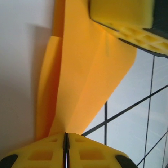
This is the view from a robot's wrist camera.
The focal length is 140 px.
Measured sideways from the fingers, the position of the paper at <87, 72> is 15 millimeters right.
For the fingertips to be even with the paper at <87, 72>, the arm must advance 29 millimeters.
The up/down offset of the paper at <87, 72> from the tool axis, in the gripper frame, is 36 millimeters up.
